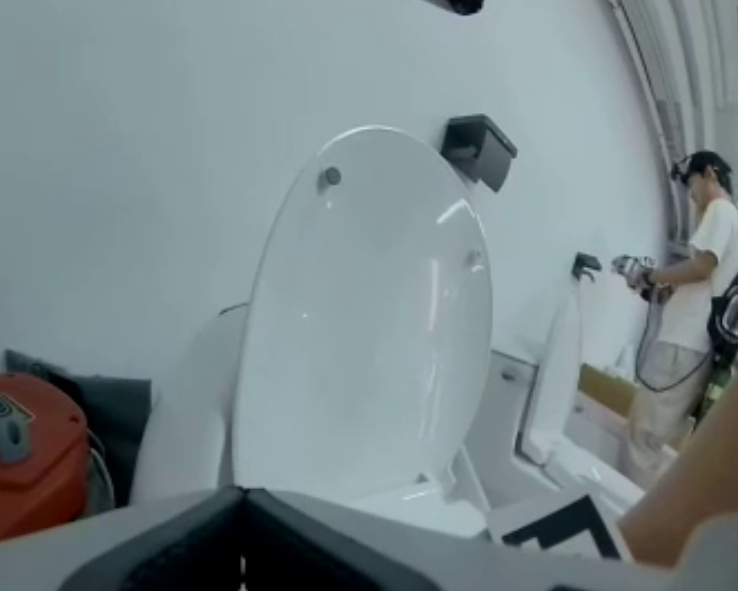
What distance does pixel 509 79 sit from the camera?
990mm

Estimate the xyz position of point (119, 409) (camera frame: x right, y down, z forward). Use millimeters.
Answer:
(-342, 163, 367)

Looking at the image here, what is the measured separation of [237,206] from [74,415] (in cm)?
42.8

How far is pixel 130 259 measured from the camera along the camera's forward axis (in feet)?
1.458

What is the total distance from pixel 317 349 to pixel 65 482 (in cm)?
27.2

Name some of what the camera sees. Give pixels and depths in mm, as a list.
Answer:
- raised lid (377, 315): 356 mm

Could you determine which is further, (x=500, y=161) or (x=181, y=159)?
(x=500, y=161)

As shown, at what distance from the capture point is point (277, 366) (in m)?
0.250

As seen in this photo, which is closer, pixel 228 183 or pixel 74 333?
pixel 74 333

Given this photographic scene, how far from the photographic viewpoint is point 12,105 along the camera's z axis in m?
0.276

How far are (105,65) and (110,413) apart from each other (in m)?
0.543

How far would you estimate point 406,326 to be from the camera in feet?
1.294

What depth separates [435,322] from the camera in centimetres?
43.2

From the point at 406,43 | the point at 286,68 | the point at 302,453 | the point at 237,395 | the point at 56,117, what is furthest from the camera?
the point at 406,43

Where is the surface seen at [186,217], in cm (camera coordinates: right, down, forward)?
(-29.1, -13.8, 49.5)

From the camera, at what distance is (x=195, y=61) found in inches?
17.66

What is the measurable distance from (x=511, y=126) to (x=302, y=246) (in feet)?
3.380

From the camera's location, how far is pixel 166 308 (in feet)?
1.630
